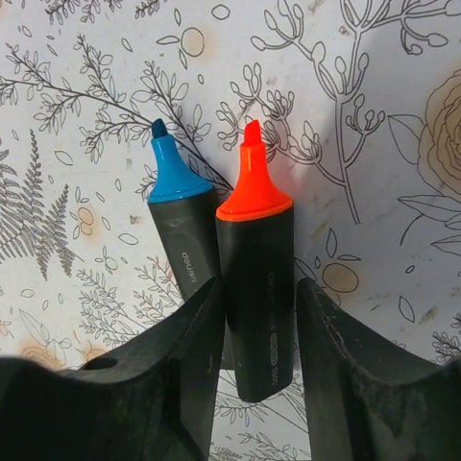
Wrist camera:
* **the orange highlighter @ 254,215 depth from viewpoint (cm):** 13
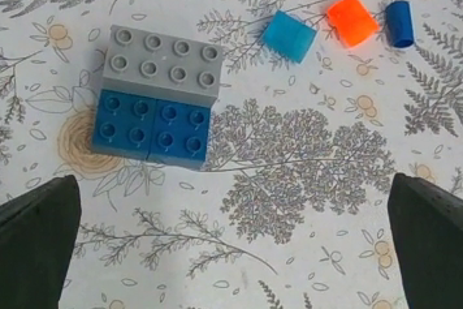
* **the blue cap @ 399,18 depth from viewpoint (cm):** 39
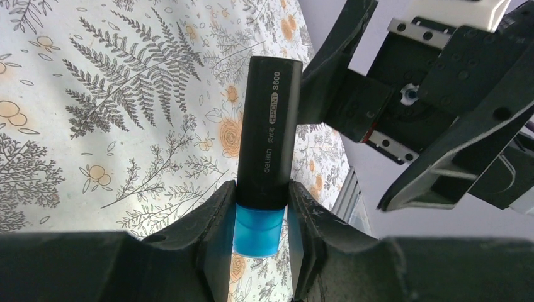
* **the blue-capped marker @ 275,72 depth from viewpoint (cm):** 12
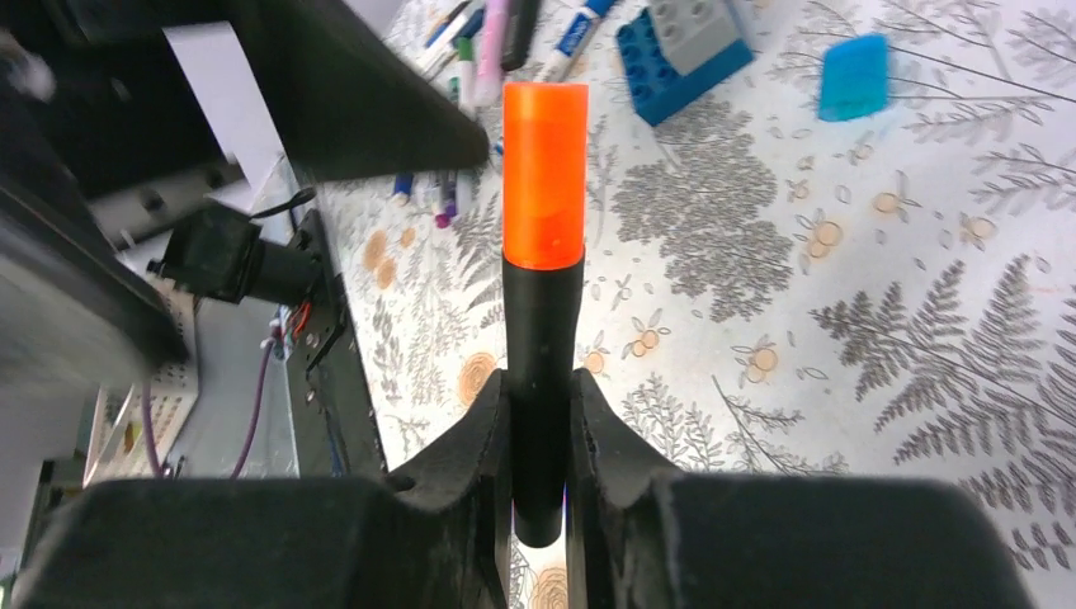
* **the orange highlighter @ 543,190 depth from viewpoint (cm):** 10
